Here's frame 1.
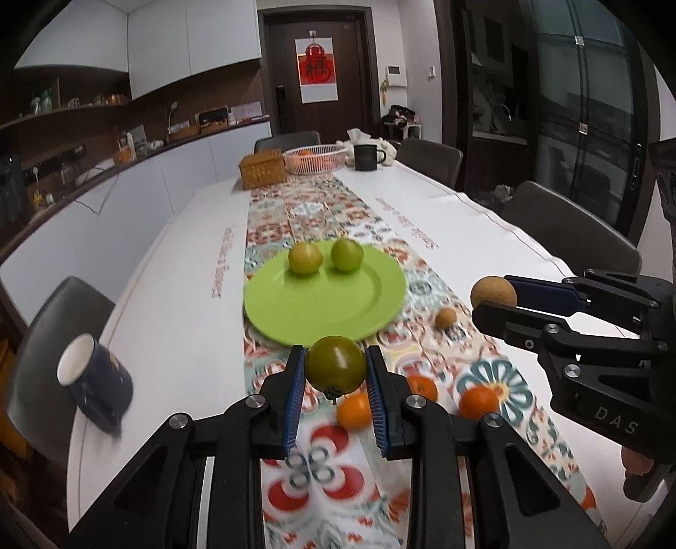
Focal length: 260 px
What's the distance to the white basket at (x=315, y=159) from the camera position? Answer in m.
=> About 0.851m
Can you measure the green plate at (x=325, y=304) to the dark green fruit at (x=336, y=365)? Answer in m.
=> About 0.237m
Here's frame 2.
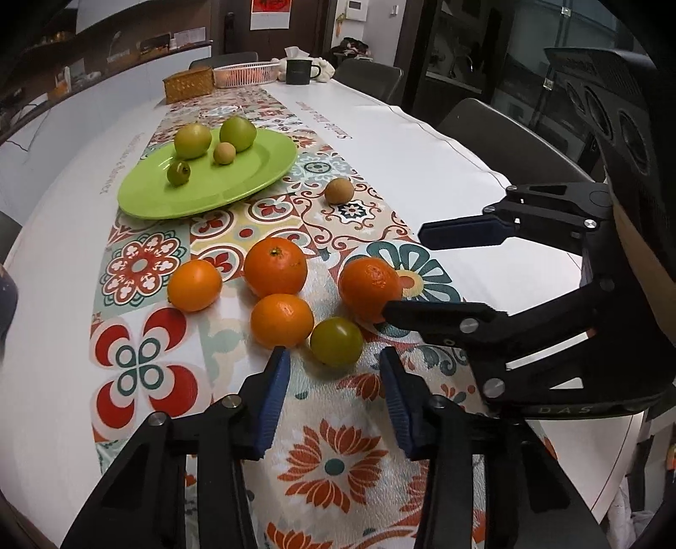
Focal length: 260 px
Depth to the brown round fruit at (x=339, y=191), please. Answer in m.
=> About 0.227m
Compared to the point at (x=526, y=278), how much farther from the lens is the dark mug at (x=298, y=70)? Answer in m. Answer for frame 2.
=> About 0.413m
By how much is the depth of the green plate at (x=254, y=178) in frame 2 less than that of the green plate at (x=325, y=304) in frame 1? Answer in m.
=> 0.104m
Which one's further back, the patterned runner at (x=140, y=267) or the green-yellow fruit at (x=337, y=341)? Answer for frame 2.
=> The patterned runner
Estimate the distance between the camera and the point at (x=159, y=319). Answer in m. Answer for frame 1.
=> About 0.349m
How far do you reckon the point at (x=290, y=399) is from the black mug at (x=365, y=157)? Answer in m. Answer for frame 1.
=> About 0.917m
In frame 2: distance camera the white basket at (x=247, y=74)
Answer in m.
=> About 0.616m
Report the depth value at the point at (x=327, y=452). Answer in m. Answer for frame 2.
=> About 0.117m
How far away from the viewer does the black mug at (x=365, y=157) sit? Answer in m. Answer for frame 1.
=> About 0.844m
